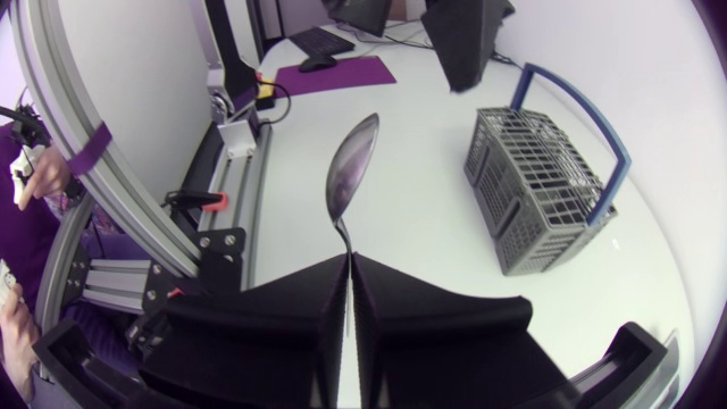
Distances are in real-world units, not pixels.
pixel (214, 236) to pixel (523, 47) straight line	44 inches
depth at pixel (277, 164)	18 inches
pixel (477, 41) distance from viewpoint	3 inches
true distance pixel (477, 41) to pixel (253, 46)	116 inches
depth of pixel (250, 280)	12 inches
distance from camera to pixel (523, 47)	28 inches
